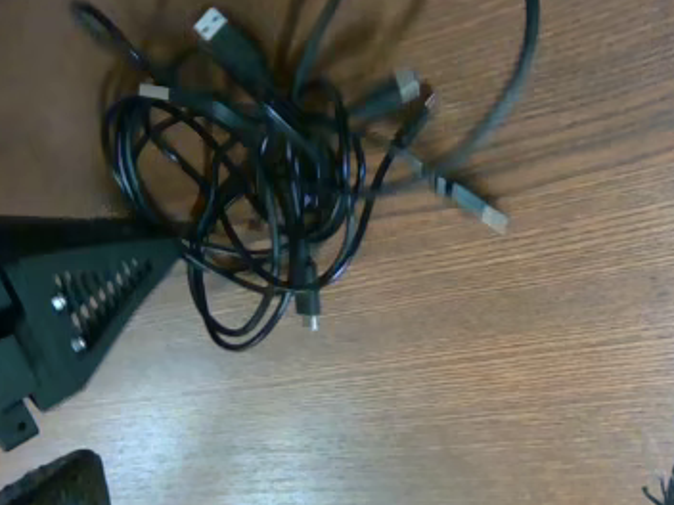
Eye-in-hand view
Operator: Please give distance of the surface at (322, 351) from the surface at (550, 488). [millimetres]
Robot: 128 mm
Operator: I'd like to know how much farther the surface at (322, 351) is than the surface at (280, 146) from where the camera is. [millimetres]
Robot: 45 mm
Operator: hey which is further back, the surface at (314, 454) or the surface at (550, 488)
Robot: the surface at (314, 454)
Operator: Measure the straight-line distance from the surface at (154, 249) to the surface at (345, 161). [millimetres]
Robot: 96 mm
